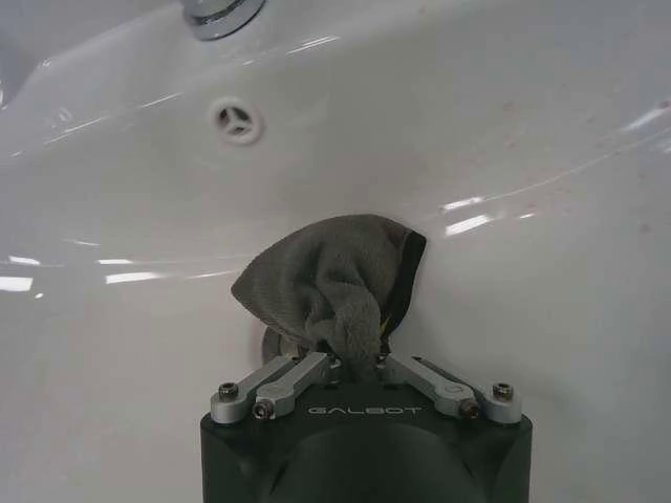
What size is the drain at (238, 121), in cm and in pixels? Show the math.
Physical size ≈ 2.7 cm
Edge pixels: (226, 97), (249, 143)
Size in pixels = sqrt((249 - 226)^2 + (143 - 97)^2) = 51 px
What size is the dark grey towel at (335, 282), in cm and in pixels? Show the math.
Physical size ≈ 8.3 cm
Edge pixels: (267, 250), (404, 315)
Size in pixels = sqrt((404 - 267)^2 + (315 - 250)^2) = 152 px
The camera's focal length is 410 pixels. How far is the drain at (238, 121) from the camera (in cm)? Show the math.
Depth = focal length * physical size / size in pixels = 410 * 2.7 / 51 = 21.7 cm
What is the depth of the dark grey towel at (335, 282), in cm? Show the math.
Depth = focal length * physical size / size in pixels = 410 * 8.3 / 152 = 22.4 cm
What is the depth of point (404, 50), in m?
0.186
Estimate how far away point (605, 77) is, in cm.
17.6
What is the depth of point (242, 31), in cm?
22.2
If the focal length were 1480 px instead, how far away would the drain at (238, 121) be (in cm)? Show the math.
Depth = focal length * physical size / size in pixels = 1480 * 2.7 / 51 = 78.4 cm
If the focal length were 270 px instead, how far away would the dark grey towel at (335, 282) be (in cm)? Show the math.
Depth = focal length * physical size / size in pixels = 270 * 8.3 / 152 = 14.7 cm
